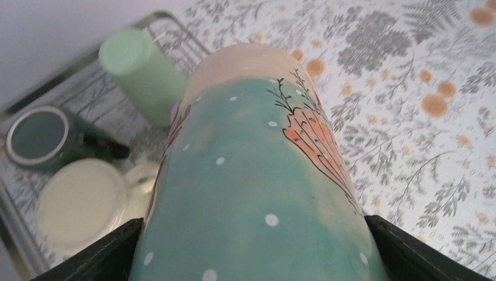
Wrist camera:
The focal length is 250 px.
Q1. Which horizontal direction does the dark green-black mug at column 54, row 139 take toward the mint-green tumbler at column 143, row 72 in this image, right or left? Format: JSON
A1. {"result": "right"}

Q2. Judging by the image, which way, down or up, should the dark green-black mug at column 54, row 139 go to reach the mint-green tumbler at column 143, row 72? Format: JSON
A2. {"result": "up"}

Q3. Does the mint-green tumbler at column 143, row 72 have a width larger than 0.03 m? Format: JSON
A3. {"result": true}

